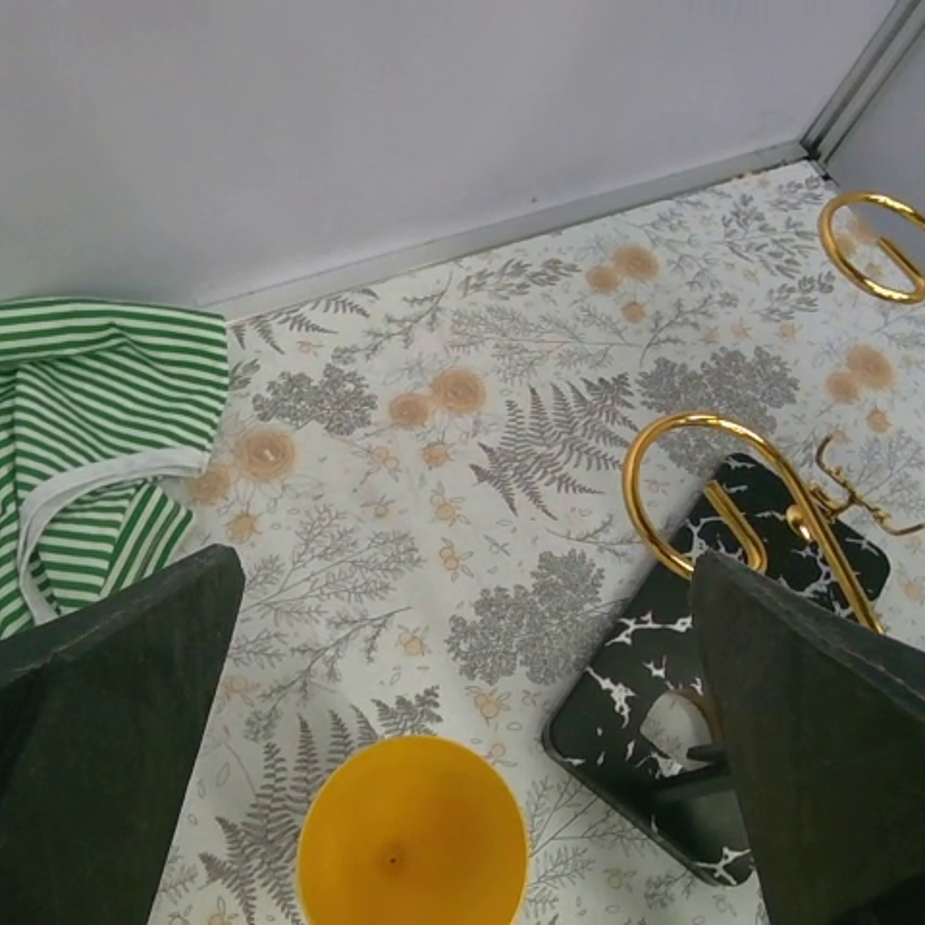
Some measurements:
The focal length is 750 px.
Is the green striped cloth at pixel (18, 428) on the left or right of the gripper as seen in the photo?
Answer:
Left
How far to go forward till I'm level with the green striped cloth?
Answer:
Roughly 233 millimetres
